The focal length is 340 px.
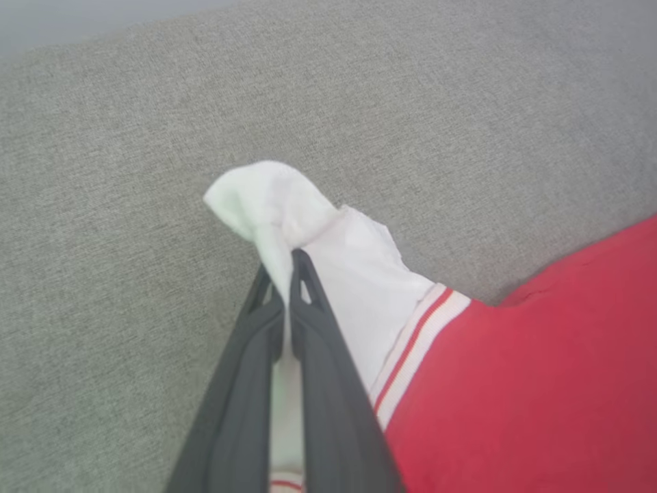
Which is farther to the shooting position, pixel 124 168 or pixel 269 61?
pixel 269 61

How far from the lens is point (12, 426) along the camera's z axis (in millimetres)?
130

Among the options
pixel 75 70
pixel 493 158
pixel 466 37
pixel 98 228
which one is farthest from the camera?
pixel 466 37

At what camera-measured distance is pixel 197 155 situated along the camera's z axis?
18.5cm

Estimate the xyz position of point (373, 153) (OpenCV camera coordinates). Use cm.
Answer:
(2.8, -5.9, 21.3)

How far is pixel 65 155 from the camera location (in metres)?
0.167

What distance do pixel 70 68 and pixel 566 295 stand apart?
1.101ft

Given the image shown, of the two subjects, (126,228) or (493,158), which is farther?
(493,158)

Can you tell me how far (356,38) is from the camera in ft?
0.805

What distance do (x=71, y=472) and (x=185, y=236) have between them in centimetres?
11.4

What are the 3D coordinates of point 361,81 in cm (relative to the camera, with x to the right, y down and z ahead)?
(2.2, -11.5, 23.0)

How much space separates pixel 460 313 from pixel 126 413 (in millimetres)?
172

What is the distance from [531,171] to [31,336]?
31.2 centimetres

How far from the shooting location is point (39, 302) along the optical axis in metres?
0.144

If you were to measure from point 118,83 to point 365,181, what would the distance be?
0.162m

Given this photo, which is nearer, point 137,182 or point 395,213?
point 137,182

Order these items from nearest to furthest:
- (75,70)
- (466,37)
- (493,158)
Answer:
1. (75,70)
2. (493,158)
3. (466,37)

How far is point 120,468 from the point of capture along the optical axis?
0.451ft

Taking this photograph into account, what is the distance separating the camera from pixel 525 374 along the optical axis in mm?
193

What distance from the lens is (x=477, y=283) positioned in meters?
0.208

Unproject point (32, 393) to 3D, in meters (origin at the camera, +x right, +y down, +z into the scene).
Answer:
(-0.130, 0.065, 0.135)

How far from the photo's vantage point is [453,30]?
0.274 m

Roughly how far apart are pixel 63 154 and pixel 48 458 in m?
0.148
